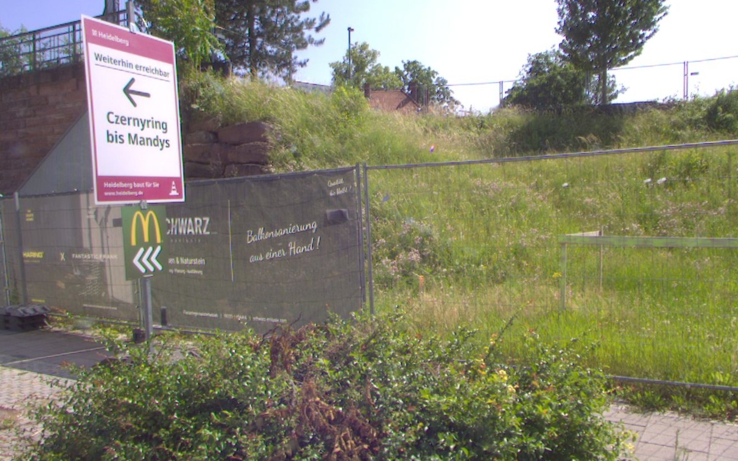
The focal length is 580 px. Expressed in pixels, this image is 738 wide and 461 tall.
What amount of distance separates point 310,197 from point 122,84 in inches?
92.0

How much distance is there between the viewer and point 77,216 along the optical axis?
8354mm

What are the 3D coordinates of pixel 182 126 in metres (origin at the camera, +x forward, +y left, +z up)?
(4.61, 1.47, 0.79)

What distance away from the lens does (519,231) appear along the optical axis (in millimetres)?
11286

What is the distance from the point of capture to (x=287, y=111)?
1500 cm

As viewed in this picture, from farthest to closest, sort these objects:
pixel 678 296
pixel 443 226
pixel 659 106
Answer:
1. pixel 659 106
2. pixel 443 226
3. pixel 678 296

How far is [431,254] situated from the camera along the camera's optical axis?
32.3 ft

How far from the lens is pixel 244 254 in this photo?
6.56 metres

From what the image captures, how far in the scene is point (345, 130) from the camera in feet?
48.0

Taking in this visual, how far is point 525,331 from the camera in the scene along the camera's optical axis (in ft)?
18.5

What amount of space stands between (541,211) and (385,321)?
23.3ft

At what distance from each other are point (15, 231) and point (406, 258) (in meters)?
6.26

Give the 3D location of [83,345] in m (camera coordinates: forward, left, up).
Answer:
(7.44, 3.63, -1.42)

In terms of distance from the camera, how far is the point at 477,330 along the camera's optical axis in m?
5.95

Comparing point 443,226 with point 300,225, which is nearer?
point 300,225

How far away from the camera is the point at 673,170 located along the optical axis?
46.8 feet

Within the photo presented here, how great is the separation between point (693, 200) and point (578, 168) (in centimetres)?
378

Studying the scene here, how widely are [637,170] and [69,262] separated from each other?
43.2ft

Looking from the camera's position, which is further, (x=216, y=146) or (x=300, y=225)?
(x=216, y=146)

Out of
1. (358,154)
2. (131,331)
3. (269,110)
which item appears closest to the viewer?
(131,331)

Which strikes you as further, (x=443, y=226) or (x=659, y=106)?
(x=659, y=106)

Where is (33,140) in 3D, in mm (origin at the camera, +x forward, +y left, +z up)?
(16115, 9184, 2368)

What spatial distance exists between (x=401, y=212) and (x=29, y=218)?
637 centimetres
